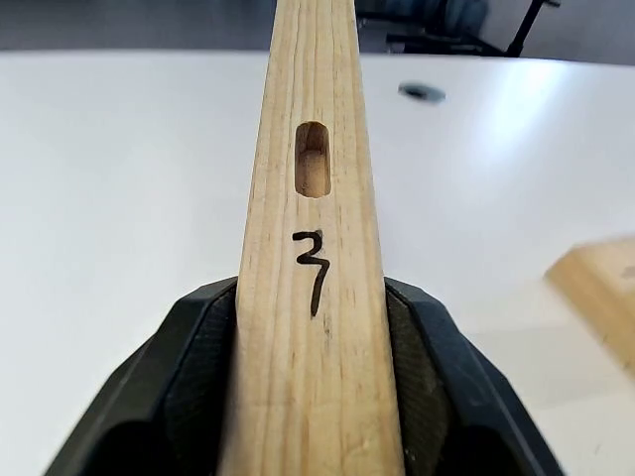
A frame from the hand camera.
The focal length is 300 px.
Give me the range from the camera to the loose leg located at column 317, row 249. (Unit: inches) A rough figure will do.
~3 inches.

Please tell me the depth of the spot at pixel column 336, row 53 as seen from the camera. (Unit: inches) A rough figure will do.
~5 inches.

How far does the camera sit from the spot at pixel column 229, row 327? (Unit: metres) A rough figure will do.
~0.08 metres.

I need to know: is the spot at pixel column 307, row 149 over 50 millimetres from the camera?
Yes.

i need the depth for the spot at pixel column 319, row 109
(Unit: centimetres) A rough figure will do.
~11 centimetres.

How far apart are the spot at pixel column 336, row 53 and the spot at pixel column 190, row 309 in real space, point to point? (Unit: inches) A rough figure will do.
~5 inches.

